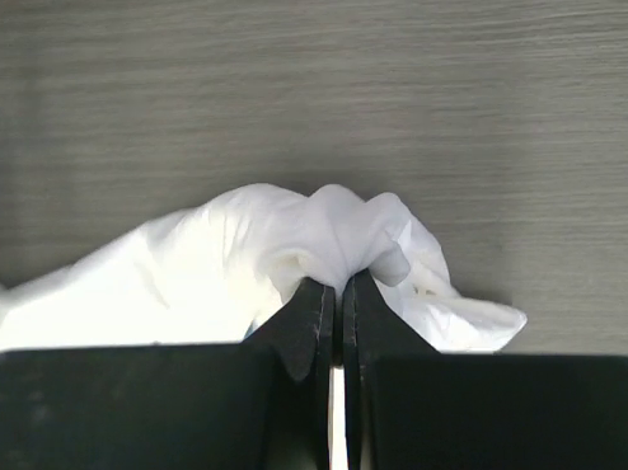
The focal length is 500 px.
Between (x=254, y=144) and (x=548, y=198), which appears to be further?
(x=254, y=144)

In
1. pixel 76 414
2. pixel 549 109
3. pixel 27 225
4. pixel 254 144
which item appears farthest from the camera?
pixel 27 225

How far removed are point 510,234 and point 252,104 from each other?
177 millimetres

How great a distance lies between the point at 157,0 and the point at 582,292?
32.2 cm

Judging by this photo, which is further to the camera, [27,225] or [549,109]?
[27,225]

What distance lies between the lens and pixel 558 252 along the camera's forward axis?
11.05 inches

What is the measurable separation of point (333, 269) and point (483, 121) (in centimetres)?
19.7

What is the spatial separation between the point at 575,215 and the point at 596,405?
0.281 meters

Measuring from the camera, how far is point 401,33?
0.294 metres

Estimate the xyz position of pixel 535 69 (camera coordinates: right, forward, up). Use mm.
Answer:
(130, 279, 97)

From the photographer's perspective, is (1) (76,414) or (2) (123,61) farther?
(2) (123,61)

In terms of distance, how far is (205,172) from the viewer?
12.72 inches

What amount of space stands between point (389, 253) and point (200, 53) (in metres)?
0.235

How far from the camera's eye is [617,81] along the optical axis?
27.0 centimetres

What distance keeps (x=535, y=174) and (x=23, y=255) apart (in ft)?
1.109

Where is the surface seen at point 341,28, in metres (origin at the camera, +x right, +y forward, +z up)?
(0.017, 0.302, 0.127)

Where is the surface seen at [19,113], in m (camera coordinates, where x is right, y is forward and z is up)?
(-0.200, 0.349, 0.083)

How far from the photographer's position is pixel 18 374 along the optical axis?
3.6 cm

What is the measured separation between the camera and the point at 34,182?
1.142 feet

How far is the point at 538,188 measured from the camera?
0.282m

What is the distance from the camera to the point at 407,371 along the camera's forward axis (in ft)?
0.138

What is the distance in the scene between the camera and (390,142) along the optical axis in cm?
29.8

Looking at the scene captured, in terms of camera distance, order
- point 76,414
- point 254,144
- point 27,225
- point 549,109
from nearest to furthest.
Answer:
point 76,414 < point 549,109 < point 254,144 < point 27,225
